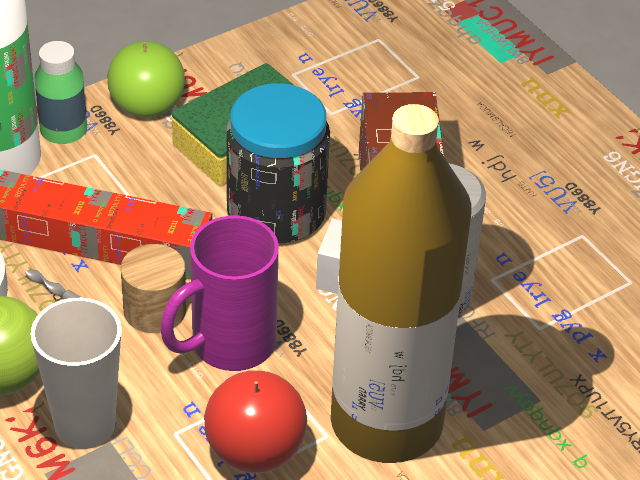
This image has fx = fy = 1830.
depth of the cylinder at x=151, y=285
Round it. Roughly 1.4 meters.
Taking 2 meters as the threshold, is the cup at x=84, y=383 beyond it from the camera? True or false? False.
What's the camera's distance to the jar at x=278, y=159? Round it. It's roughly 1.5 meters from the lens.
